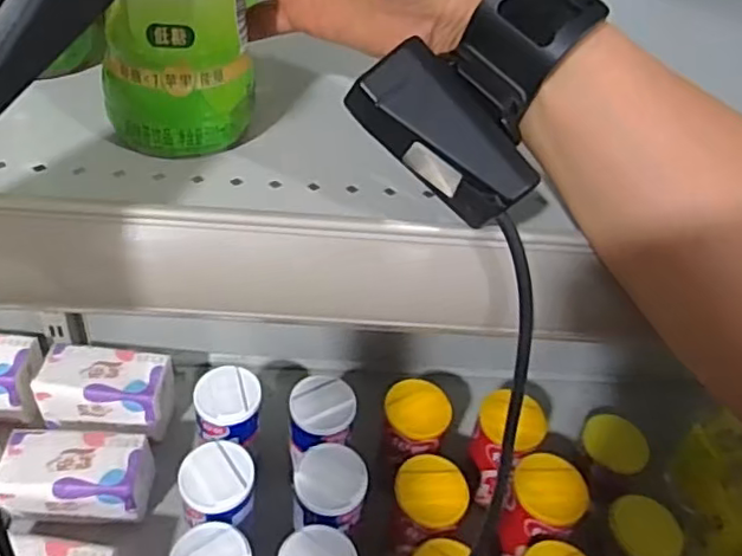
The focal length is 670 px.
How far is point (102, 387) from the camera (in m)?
0.704
